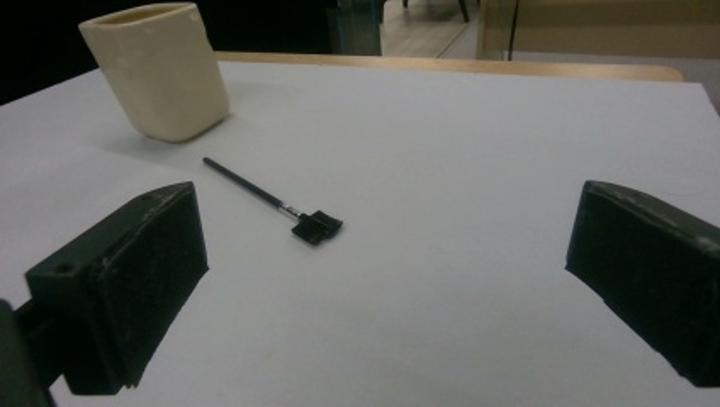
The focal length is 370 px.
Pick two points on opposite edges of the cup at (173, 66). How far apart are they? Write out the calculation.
Real size ~ 9.4 cm
Endpoints: (113, 88), (212, 53)
Size in the image = sqrt((212 - 113)**2 + (88 - 53)**2) = 105 px
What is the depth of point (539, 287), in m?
0.182
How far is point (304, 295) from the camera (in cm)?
19.8
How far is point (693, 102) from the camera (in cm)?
29.8
